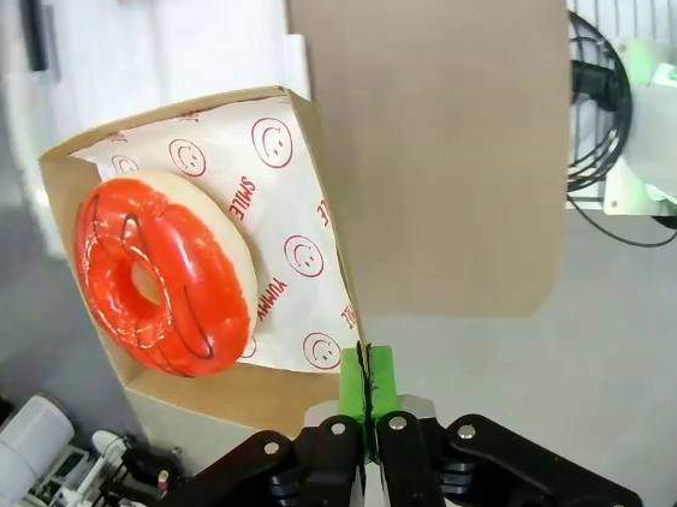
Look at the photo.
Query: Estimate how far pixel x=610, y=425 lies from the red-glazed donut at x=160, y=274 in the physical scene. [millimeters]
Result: About 1931 mm apart.
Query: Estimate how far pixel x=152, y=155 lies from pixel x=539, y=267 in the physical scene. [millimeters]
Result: About 407 mm apart.
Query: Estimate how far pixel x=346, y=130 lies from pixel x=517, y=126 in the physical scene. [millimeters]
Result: About 165 mm apart.
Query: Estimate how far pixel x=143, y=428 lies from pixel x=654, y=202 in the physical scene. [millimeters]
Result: About 2652 mm apart.
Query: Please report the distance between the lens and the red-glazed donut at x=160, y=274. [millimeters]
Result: The depth is 142 mm.
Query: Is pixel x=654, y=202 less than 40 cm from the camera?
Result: no
